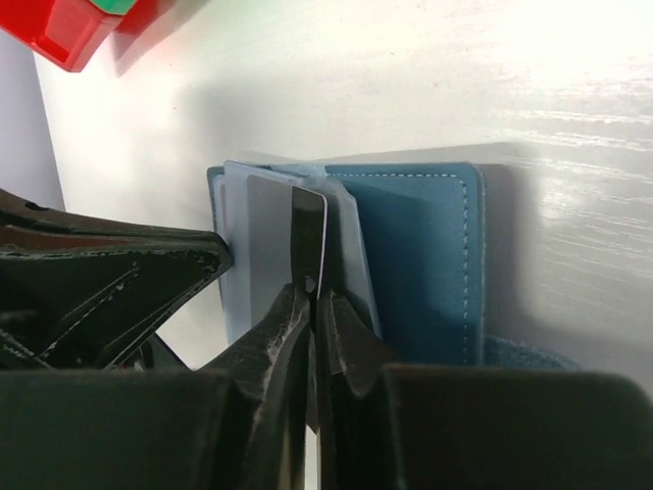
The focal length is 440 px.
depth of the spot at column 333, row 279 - 0.142 m
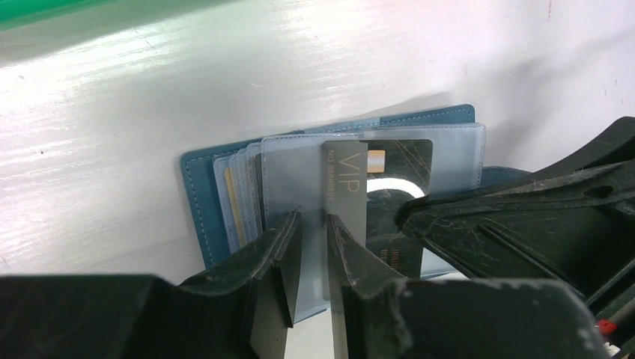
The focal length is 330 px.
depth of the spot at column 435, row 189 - 0.169 m
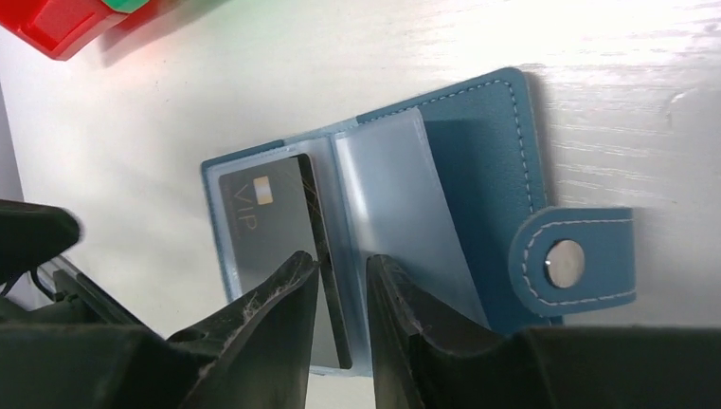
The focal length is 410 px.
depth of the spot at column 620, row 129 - 0.102 m
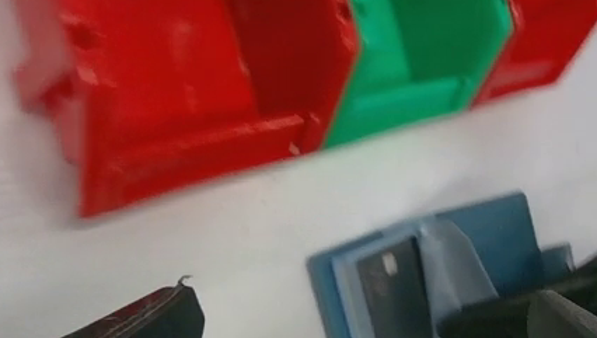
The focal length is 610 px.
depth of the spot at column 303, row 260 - 0.332 m
